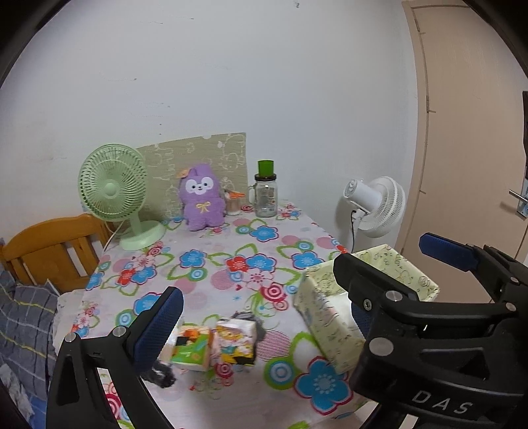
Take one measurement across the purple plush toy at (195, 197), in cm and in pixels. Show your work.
Physical size ~ 12.5 cm
Endpoints: (181, 201), (219, 193)
Size in the image = sqrt((219 - 181)**2 + (201 - 193)**2) = 39 px
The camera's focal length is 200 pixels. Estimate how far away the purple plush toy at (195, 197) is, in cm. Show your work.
Distance = focal length * physical size / size in the image = 200 * 12.5 / 39 = 64.1 cm
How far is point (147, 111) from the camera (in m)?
0.503
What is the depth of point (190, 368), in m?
0.224
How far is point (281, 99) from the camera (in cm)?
63.6
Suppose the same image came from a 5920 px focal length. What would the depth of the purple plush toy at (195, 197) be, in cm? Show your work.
Distance = focal length * physical size / size in the image = 5920 * 12.5 / 39 = 1897.4 cm
